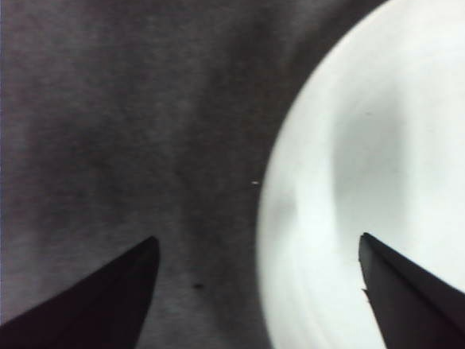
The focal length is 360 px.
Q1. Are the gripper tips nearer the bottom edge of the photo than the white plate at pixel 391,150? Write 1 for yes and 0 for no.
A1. 1.

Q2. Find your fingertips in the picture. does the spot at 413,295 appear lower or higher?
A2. In the picture, the spot at 413,295 appears lower than the fingertips.

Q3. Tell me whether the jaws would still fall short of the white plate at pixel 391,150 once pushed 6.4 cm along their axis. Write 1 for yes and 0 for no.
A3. 0

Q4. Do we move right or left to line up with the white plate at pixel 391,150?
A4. Hmm, right.

